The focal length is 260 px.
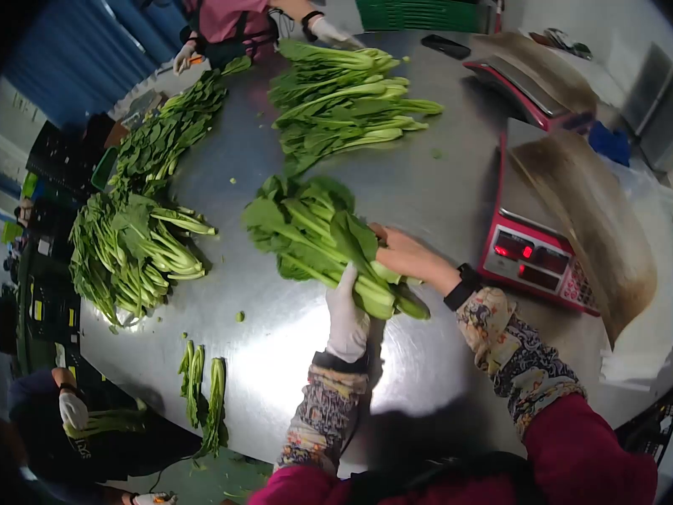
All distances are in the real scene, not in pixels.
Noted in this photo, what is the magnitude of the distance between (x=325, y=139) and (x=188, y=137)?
21.03 inches

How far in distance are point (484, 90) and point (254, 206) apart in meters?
0.660

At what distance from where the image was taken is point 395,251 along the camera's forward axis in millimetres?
335

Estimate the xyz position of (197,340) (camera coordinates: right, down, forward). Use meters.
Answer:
(-0.325, 0.203, 0.514)

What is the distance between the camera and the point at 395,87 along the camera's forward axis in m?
0.500

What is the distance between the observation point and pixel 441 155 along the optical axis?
1.606ft

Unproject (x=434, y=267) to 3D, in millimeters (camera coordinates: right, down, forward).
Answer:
(125, 20, 314)

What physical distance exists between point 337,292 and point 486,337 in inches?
8.26

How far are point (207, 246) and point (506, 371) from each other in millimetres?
651

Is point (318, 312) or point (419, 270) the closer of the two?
point (419, 270)

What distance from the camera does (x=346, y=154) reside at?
0.559 m

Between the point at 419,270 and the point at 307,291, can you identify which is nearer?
the point at 419,270

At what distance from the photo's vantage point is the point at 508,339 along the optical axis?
235 millimetres

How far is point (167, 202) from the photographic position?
0.631 metres

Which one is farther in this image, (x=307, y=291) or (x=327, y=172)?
(x=327, y=172)

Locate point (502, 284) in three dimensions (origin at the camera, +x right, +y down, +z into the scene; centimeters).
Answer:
(28.7, 5.4, 37.7)

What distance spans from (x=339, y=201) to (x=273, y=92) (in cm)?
31.1

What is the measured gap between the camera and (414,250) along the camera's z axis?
334 mm

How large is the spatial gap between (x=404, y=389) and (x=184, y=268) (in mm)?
522

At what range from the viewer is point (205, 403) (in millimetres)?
455

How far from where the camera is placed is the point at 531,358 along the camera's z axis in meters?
0.211
